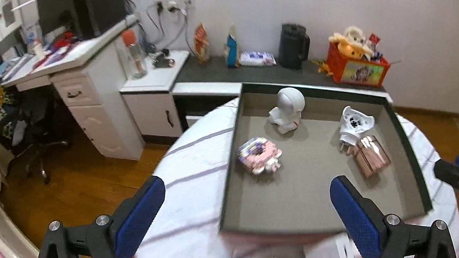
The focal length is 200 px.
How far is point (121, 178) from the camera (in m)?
1.017
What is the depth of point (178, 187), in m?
0.258
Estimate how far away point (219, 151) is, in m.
0.305
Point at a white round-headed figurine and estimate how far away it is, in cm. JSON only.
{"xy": [285, 115], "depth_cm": 31.1}
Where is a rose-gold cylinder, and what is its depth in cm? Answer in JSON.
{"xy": [372, 158], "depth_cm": 25.2}
